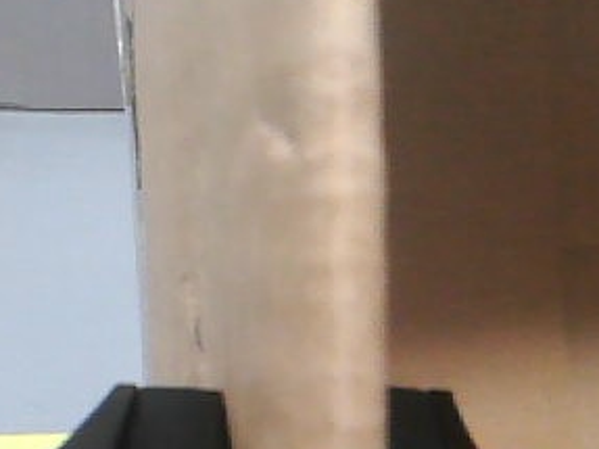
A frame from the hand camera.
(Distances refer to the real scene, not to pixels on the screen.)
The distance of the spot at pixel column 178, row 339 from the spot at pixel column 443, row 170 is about 20.6 centimetres.
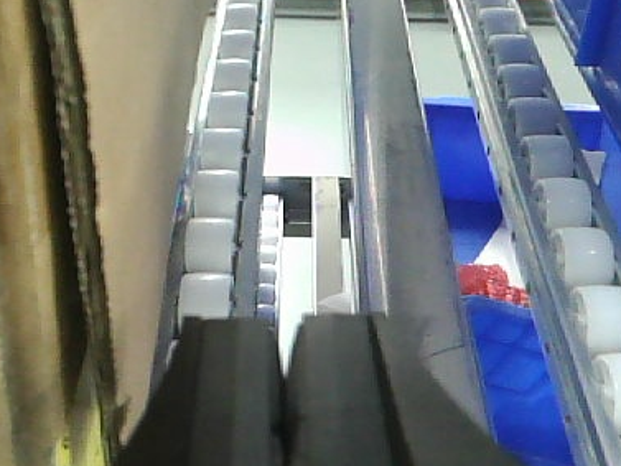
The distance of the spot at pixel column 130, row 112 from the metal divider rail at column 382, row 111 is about 29.3 centimetres.
